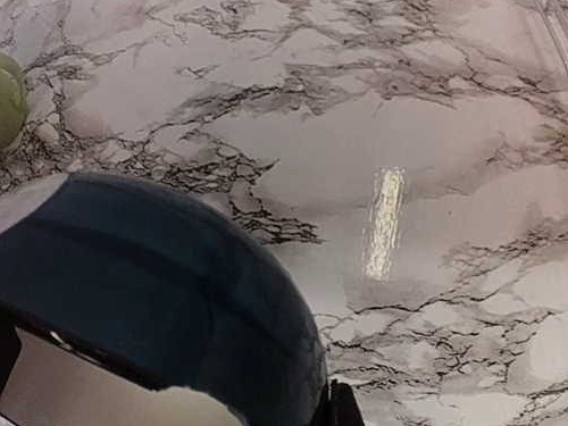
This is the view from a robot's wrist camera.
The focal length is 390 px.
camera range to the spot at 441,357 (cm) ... 20.1
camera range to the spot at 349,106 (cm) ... 24.3
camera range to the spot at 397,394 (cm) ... 20.2
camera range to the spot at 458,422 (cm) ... 19.0
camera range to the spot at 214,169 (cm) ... 25.3
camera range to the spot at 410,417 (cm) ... 19.7
